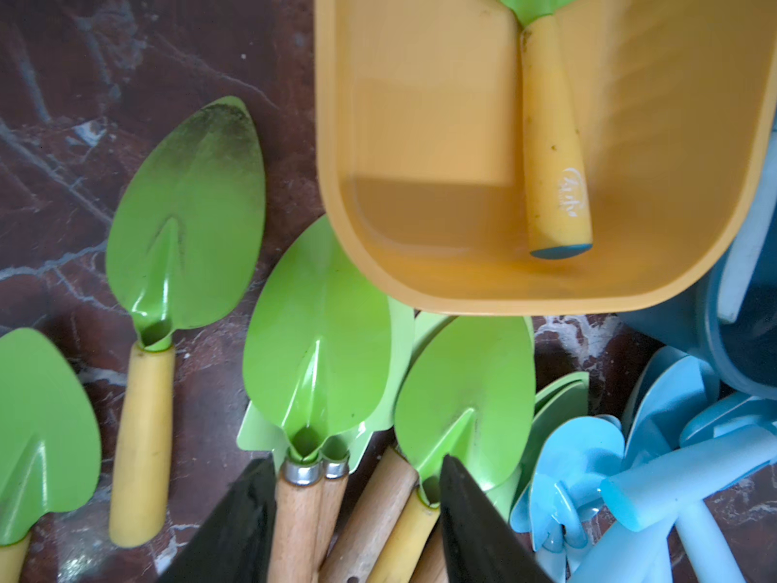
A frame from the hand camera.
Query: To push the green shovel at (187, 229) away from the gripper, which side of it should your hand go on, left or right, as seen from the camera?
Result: Right
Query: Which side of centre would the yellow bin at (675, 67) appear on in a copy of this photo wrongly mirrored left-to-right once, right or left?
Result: Left
